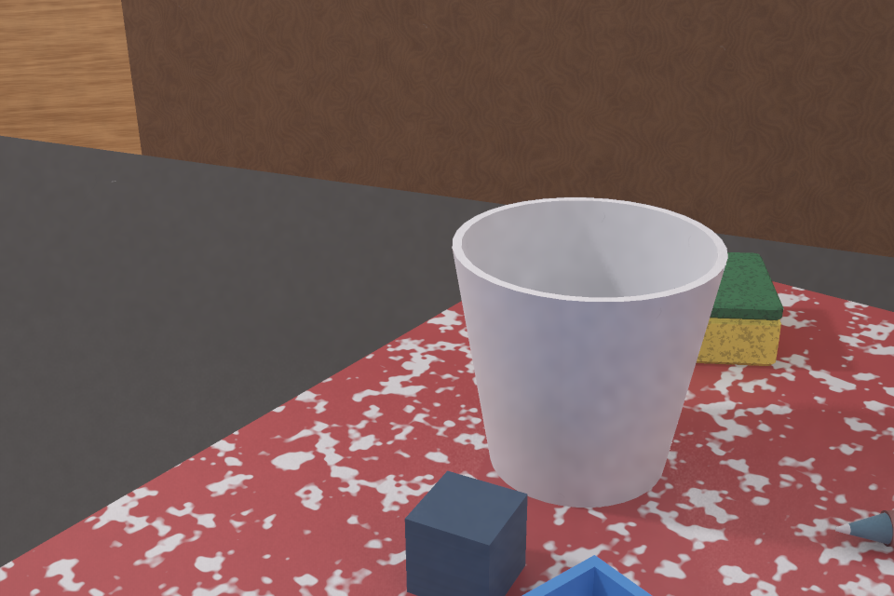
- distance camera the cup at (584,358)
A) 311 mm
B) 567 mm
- A)
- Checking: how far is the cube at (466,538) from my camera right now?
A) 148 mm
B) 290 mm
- B)
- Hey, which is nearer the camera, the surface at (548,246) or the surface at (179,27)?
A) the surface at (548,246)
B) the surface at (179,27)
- A)
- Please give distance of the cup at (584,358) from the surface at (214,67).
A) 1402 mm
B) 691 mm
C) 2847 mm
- B)
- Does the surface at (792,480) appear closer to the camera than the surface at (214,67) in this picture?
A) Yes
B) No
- A)
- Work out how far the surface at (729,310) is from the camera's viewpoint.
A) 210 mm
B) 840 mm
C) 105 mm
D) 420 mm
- D)
